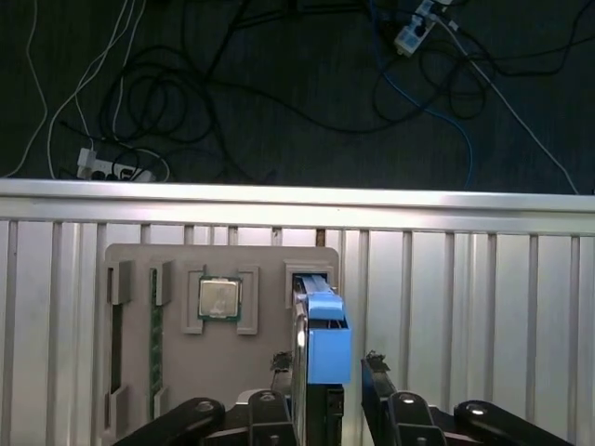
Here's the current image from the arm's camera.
true width of the processor chip at x=218, y=292: 3 cm
